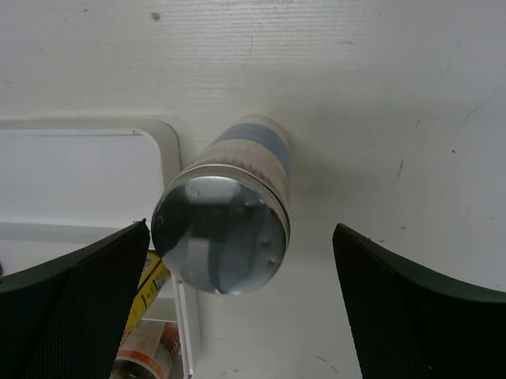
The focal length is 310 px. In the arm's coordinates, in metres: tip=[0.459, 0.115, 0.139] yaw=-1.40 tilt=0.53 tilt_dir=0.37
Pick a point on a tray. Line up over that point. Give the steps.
Tray: at (79, 173)
Spot straight below the gripper: (240, 228)
Offset right in the picture ~ -0.171 m
Offset up in the picture ~ -0.016 m (as if seen from straight overhead; perspective puts the point's pixel above the landing spot)
Picture right, in the arm's axes = (cos(yaw), sin(yaw)) = (cos(-1.40), sin(-1.40)) = (0.170, -0.985)
Picture up, in the arm's axes = (-sin(yaw), cos(yaw)) = (0.985, 0.170)
Move = offset right * picture right + offset up * picture up = -0.171 * (0.170, -0.985) + (-0.016) * (0.985, 0.170) = (-0.045, 0.166) m
New position = tip + move = (0.459, 0.115) + (-0.045, 0.166) = (0.414, 0.281) m
Distance to move = sqrt((-0.045)**2 + 0.166**2) = 0.172 m
Already lined up (within 0.02 m)? 0.172 >= 0.02, so no
